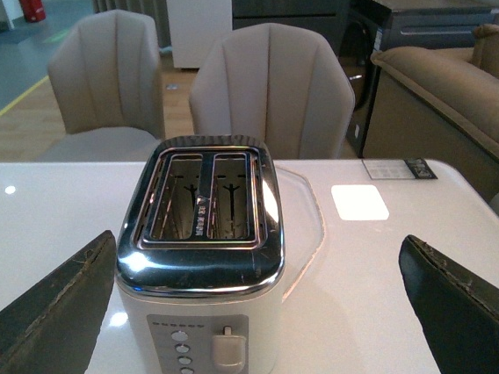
- sideways alignment to the toaster at pixel (203,243) (cm; positive means right): -3
- TCP to the toaster at pixel (203,243) along tool axis (cm): 15
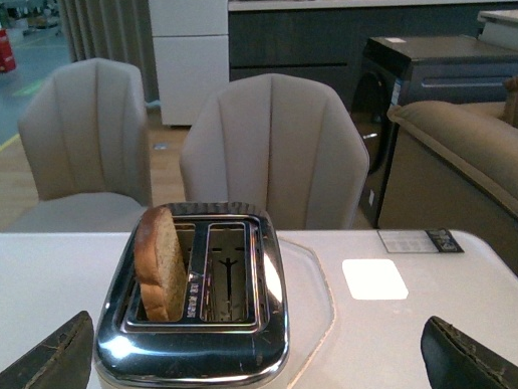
- sideways alignment to the bread at pixel (161,264) (cm; count right as positive): -6
- TCP to the bread at pixel (161,264) along tool axis (cm): 20
